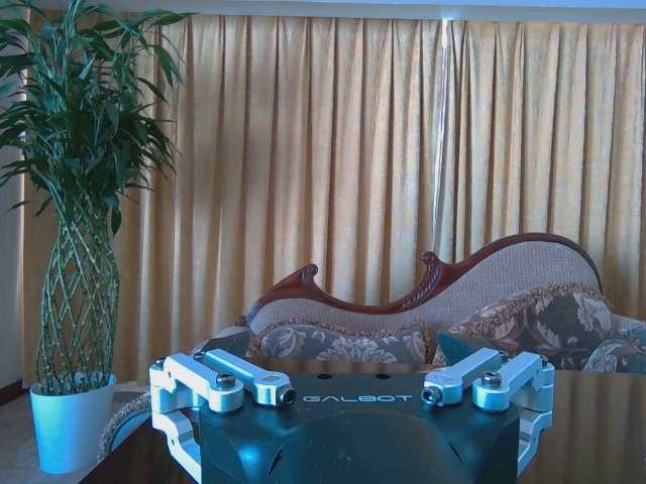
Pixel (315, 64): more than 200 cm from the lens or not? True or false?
True
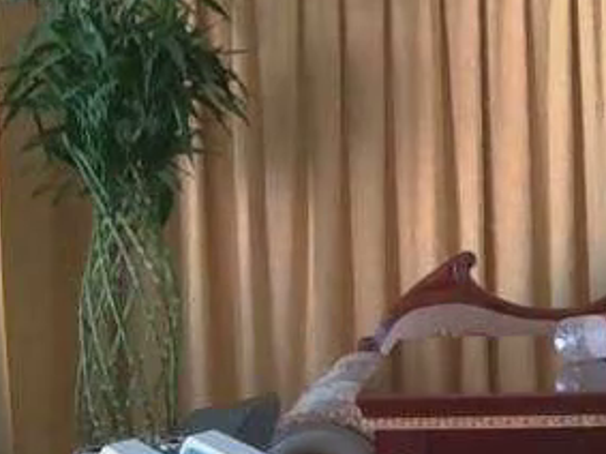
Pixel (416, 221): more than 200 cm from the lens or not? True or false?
True
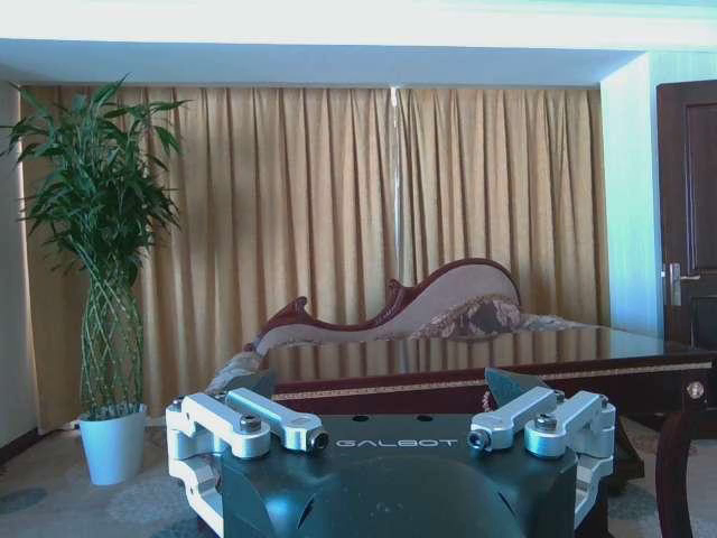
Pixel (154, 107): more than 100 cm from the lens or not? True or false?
True
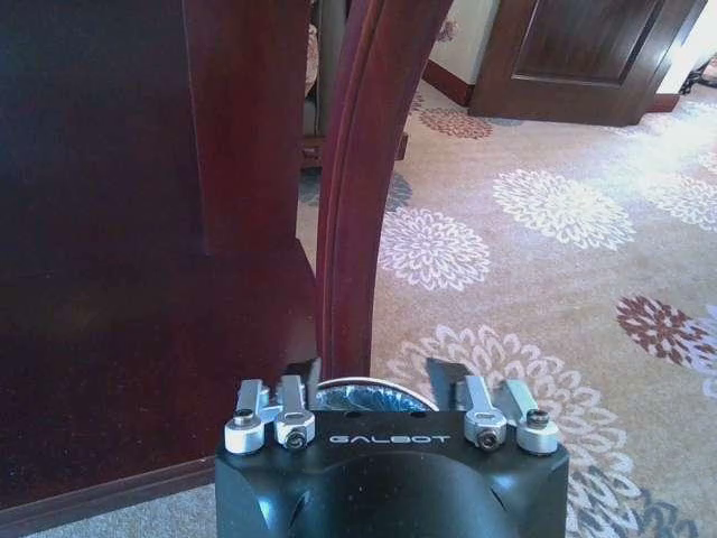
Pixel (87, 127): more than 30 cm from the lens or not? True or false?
True
